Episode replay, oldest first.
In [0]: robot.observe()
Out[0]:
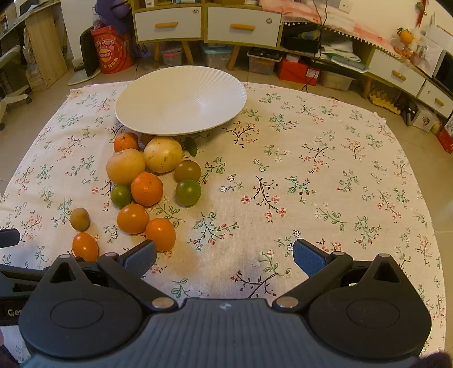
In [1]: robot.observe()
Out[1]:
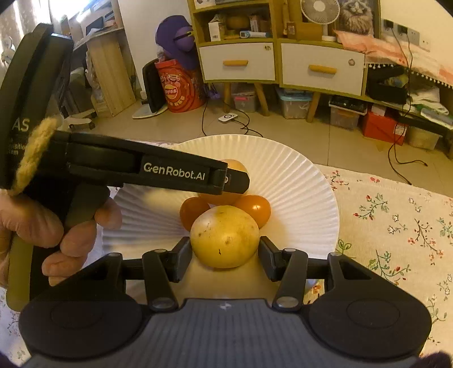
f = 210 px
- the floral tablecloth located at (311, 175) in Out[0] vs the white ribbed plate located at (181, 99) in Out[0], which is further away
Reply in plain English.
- The white ribbed plate is the farther one.
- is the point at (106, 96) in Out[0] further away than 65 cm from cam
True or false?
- False.
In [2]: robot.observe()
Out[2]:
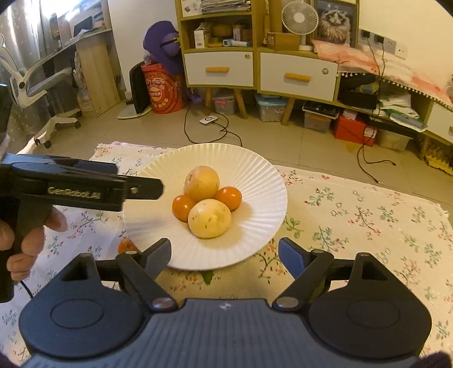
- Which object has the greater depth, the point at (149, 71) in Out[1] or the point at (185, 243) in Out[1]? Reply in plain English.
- Probably the point at (149, 71) in Out[1].
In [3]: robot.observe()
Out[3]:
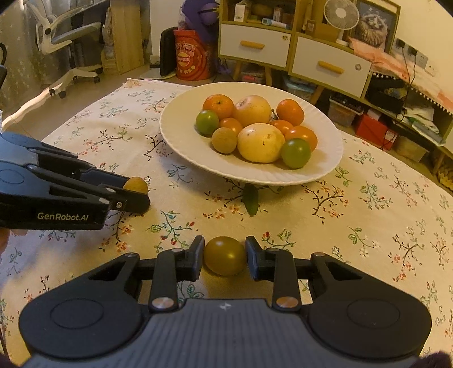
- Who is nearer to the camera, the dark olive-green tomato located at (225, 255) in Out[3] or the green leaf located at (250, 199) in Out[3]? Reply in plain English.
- It looks like the dark olive-green tomato is nearer.
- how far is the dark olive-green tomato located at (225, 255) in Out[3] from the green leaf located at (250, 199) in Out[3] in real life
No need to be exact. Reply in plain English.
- Roughly 8 cm in a straight line.
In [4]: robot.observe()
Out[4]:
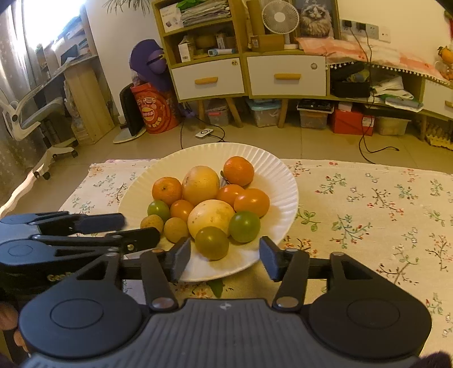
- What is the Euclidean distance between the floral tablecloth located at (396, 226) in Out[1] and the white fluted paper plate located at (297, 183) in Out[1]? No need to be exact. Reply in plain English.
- That's roughly 12 cm.
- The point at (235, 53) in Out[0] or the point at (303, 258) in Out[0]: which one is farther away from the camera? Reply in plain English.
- The point at (235, 53) in Out[0] is more distant.
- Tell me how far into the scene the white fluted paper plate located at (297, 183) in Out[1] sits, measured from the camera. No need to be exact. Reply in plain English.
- Around 19 cm.
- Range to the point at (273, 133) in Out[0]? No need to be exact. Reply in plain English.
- 31 cm from the camera.
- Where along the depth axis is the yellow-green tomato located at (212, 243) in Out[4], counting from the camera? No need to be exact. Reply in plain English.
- Its depth is about 17 cm.
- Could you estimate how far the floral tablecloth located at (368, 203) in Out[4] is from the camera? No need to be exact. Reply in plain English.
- About 22 cm from the camera.
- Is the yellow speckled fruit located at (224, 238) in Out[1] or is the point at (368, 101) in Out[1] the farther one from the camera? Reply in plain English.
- Farther: the point at (368, 101) in Out[1]
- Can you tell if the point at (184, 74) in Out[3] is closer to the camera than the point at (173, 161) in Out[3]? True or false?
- False.
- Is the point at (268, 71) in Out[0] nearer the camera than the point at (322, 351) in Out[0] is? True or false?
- False.
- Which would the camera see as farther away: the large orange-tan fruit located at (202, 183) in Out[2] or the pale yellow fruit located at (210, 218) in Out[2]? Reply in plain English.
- The large orange-tan fruit is further away.
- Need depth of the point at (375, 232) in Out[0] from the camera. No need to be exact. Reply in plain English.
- It's roughly 22 cm from the lens.
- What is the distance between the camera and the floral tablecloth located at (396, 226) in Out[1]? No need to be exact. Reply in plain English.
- Close to 16 cm.
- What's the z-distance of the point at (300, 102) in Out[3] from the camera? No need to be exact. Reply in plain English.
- The point at (300, 102) in Out[3] sits about 27 cm away.
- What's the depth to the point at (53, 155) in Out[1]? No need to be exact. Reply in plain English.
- About 6 cm.
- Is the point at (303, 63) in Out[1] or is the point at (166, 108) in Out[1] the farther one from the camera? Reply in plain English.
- The point at (166, 108) in Out[1].
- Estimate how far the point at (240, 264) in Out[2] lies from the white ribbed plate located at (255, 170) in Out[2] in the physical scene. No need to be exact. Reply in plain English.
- 13 cm
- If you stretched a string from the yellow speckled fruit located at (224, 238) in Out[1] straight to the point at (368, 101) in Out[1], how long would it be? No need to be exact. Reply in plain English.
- Straight line: 99 cm.
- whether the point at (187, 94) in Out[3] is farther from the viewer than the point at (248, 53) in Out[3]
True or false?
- False.
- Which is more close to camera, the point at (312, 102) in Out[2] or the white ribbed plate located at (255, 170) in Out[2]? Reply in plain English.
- The white ribbed plate located at (255, 170) in Out[2], it seems.
